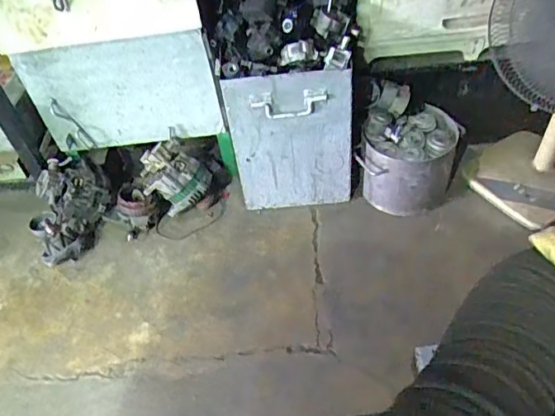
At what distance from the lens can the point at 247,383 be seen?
45.03 inches

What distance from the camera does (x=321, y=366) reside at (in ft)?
3.814

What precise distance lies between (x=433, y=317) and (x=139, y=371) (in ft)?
2.315

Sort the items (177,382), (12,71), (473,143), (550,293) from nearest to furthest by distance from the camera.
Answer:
1. (550,293)
2. (177,382)
3. (12,71)
4. (473,143)

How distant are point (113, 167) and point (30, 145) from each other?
0.799ft

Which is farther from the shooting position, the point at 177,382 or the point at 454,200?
the point at 454,200

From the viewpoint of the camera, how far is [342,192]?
56.00 inches

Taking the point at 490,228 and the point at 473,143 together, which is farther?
the point at 473,143

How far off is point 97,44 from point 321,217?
2.422 ft

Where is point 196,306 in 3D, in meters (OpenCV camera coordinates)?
(-0.207, 0.254, 1.295)

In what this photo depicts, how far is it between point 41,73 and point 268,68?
60.2cm

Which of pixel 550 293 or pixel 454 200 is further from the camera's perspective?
pixel 454 200

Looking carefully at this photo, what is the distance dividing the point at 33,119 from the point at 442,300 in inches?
46.40

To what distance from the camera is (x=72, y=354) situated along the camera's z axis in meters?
1.240

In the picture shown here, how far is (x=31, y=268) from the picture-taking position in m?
1.421

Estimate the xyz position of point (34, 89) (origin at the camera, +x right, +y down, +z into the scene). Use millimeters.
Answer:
(-641, -312, 1327)

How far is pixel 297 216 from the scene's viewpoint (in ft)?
4.724

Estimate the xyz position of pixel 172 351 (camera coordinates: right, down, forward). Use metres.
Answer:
(-0.256, 0.348, 1.224)

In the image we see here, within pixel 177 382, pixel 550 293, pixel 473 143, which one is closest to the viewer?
pixel 550 293

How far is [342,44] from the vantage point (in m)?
1.189

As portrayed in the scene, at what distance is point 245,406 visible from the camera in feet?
3.660

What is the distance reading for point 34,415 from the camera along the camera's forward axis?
1140mm

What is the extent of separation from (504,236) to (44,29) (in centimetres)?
123.7
